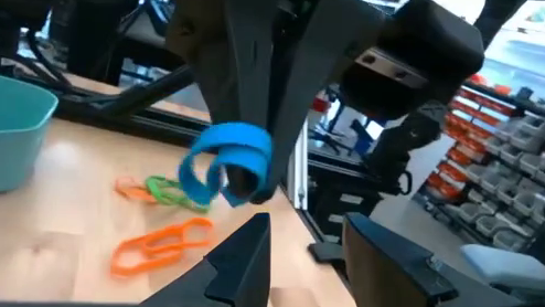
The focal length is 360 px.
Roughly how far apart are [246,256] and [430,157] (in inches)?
147.69

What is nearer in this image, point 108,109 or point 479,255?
point 108,109

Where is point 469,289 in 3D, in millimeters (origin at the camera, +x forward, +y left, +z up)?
(60, -34, -24)

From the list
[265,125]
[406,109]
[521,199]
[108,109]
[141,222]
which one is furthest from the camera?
[521,199]

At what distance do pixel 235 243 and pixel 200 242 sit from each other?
0.239 m

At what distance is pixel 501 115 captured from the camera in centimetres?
306.9

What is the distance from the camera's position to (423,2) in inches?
5.97

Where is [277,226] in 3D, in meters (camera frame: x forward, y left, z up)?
(0.386, -0.005, -0.080)

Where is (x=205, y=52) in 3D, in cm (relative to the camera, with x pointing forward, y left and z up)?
(14.5, 2.7, 4.0)

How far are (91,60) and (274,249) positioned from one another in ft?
2.023

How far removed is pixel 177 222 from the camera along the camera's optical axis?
1.058 ft

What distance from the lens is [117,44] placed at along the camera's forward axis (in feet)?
2.421

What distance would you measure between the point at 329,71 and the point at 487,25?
20.82 inches

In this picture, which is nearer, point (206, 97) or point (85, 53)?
point (206, 97)

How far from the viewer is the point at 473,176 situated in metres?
3.108

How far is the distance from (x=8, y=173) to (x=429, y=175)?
3.675 m

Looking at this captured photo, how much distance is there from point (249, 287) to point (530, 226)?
3.234 m

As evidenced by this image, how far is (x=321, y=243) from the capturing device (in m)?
0.375

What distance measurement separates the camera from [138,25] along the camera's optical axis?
2.481ft

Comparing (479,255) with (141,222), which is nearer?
(141,222)

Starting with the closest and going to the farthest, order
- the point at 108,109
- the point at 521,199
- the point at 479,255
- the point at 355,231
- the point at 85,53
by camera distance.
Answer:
the point at 355,231 → the point at 108,109 → the point at 479,255 → the point at 85,53 → the point at 521,199

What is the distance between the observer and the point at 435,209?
3.312 m

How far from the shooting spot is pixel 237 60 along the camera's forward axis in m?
0.116
